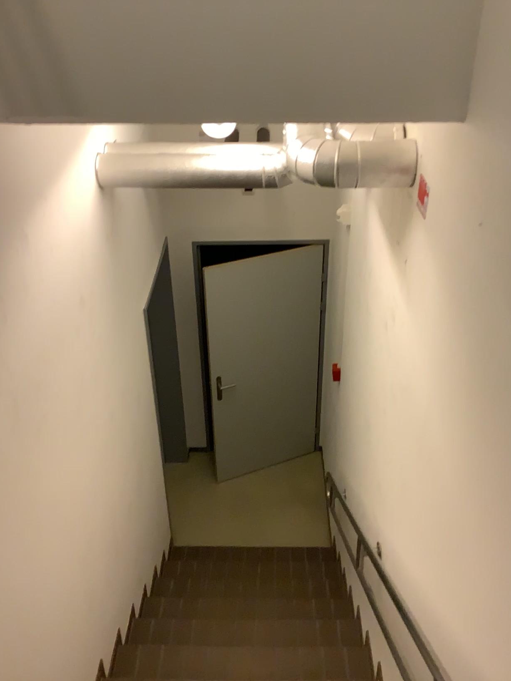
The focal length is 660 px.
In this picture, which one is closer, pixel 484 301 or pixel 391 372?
pixel 484 301

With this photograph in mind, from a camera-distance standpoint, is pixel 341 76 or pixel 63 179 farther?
pixel 63 179

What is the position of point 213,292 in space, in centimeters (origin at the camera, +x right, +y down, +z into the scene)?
(-30, -34, 461)

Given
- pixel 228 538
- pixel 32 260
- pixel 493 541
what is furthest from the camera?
pixel 228 538

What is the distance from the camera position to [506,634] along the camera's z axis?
1284 millimetres

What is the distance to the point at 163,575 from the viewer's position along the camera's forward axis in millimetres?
4142

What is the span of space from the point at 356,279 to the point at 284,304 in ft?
5.15

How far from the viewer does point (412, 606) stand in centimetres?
215

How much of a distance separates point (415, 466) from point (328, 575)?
7.60ft

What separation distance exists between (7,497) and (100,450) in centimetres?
106

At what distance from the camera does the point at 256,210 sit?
4681mm

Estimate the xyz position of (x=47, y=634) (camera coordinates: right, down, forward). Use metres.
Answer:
(-0.66, 0.94, 2.14)

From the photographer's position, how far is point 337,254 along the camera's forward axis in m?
4.59

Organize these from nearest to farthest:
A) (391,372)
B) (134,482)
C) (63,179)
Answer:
(63,179) → (391,372) → (134,482)

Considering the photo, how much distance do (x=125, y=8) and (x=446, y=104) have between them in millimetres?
744

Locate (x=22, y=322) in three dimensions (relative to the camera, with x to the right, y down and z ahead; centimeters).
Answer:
(-68, -5, 194)

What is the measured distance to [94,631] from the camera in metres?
2.73

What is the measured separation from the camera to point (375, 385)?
2899 mm

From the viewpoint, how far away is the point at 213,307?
4668mm

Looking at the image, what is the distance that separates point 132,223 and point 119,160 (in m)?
0.73

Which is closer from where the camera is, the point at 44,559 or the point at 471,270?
the point at 471,270

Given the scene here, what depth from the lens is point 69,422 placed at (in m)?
2.44

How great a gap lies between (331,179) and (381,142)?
0.71 feet
